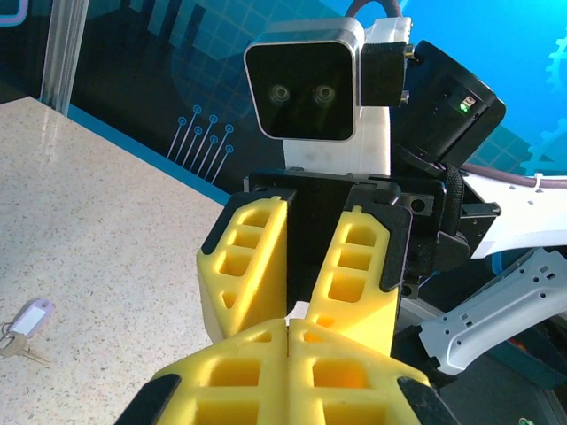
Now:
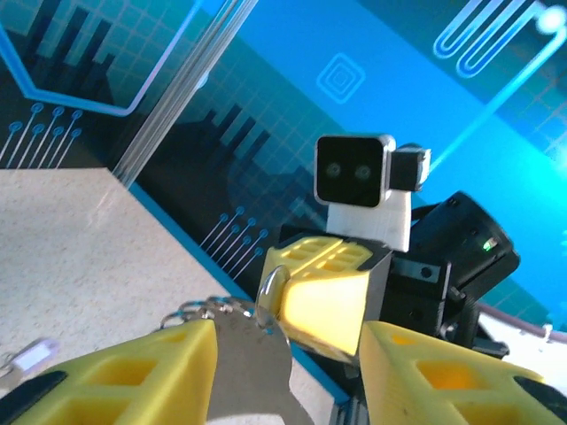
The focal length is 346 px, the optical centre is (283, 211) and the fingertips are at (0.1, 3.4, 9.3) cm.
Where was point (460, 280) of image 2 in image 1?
[438, 152]
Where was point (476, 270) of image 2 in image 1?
[454, 136]
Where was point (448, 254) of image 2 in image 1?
[420, 130]
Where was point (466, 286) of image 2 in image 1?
[445, 157]
